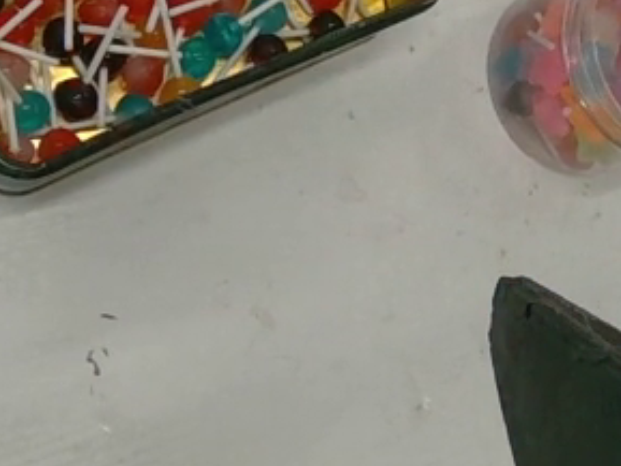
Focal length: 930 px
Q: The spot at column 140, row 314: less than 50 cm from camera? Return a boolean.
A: true
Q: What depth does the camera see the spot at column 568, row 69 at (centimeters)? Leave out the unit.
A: 34.8
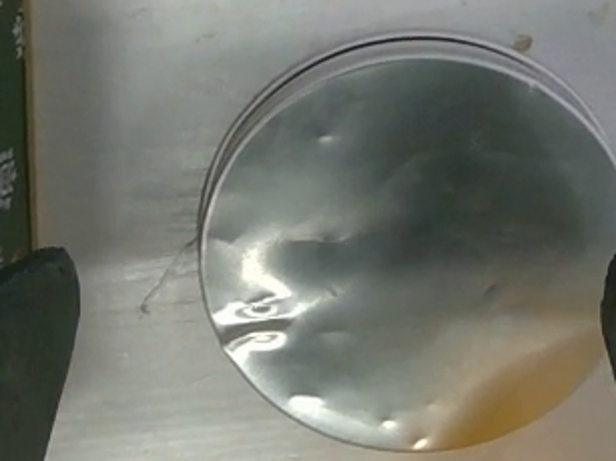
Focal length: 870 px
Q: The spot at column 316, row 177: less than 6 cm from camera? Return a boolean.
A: false
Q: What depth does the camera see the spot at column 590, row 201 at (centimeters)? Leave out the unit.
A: 15.8
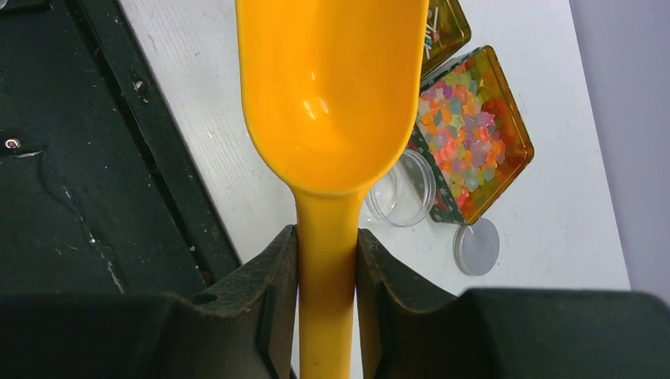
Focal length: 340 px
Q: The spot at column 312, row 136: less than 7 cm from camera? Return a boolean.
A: false
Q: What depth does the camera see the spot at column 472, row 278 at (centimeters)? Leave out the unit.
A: 49.0
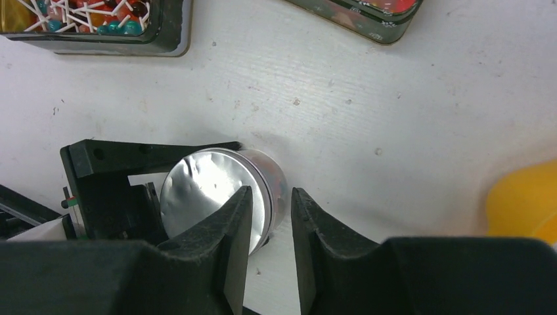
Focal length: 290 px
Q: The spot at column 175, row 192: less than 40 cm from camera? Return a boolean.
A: true
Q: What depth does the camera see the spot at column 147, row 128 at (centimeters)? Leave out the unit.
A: 28.1
